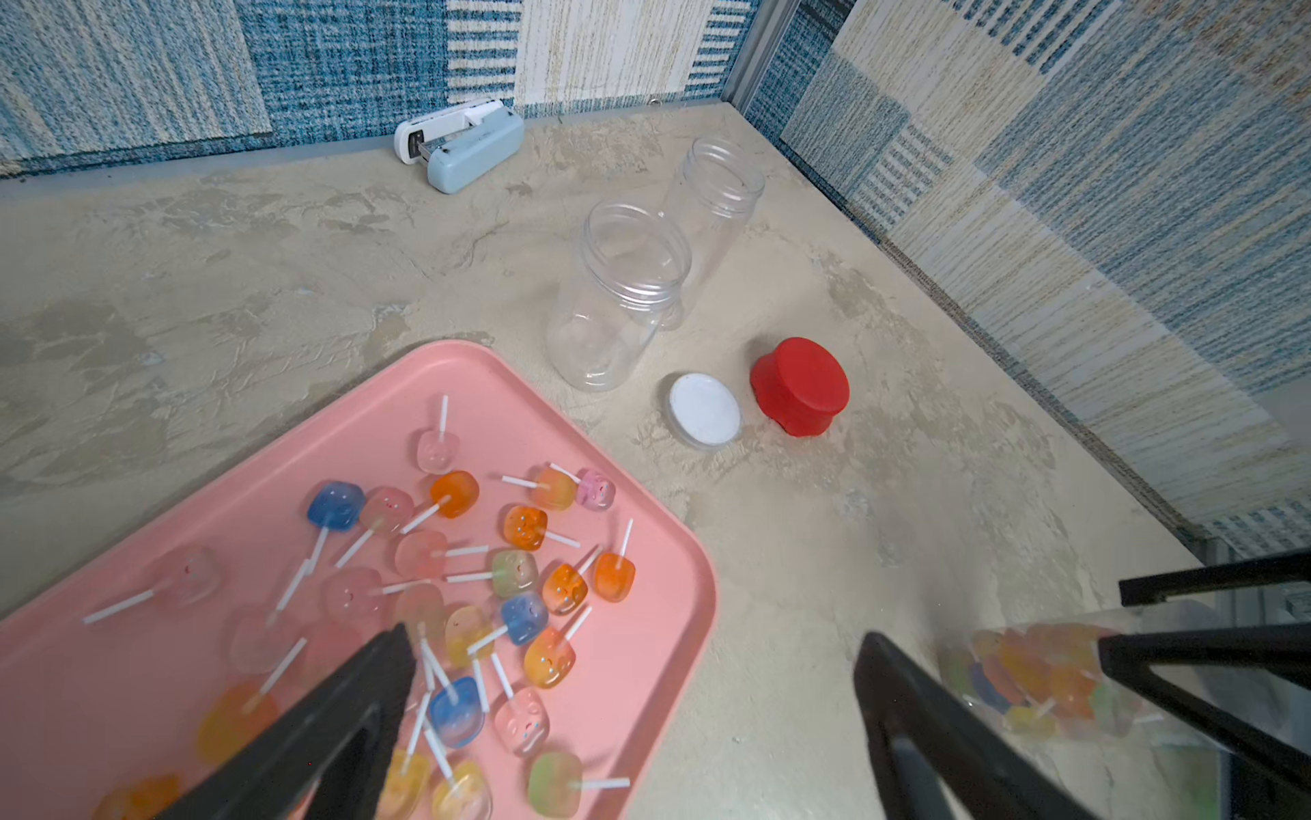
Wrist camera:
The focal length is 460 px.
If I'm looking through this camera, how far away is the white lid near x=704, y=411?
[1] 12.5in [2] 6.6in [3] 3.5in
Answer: [1]
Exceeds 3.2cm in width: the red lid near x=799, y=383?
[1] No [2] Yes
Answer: [2]
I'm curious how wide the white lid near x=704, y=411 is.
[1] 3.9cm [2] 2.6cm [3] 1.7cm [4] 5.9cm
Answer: [4]
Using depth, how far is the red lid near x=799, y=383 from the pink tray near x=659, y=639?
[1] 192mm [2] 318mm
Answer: [1]
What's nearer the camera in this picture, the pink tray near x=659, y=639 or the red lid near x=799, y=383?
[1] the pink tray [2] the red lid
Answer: [1]
